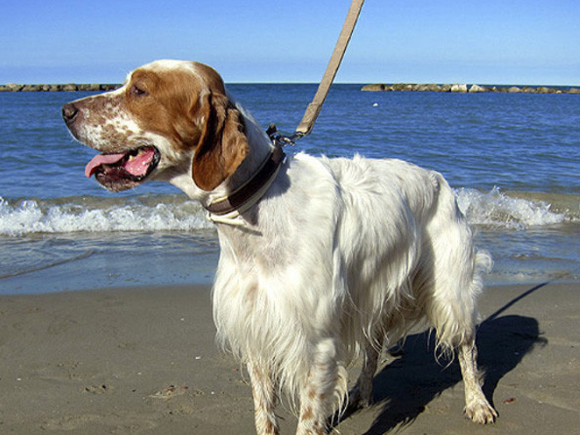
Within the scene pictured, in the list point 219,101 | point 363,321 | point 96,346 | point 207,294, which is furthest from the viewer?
point 207,294

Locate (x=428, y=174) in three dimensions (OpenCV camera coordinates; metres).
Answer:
(0.74, -0.23, 3.77)

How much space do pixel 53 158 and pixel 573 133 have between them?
635 inches

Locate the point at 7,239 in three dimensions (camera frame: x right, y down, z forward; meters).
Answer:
(-3.29, 0.26, 8.09)

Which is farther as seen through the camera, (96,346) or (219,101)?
(96,346)

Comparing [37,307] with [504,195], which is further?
[504,195]

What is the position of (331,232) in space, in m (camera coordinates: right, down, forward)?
(0.17, 0.06, 2.91)

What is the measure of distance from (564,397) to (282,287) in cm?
196

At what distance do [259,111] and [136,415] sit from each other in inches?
1313

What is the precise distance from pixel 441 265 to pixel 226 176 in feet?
5.07

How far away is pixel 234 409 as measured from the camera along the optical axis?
3.64 metres

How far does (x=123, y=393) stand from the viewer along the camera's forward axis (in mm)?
3780

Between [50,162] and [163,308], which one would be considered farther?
[50,162]

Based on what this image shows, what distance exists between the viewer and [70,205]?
33.4ft

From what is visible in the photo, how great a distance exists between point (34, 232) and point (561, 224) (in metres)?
6.89

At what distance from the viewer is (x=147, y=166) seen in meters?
2.79

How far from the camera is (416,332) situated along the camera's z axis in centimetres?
502

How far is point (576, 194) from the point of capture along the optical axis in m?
11.5

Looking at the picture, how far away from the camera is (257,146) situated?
284 centimetres

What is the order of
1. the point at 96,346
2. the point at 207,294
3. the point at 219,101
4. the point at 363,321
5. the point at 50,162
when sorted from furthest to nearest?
the point at 50,162 > the point at 207,294 > the point at 96,346 > the point at 363,321 > the point at 219,101

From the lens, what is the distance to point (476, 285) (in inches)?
152

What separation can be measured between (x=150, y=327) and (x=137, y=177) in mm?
2259

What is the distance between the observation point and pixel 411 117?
30.6 m
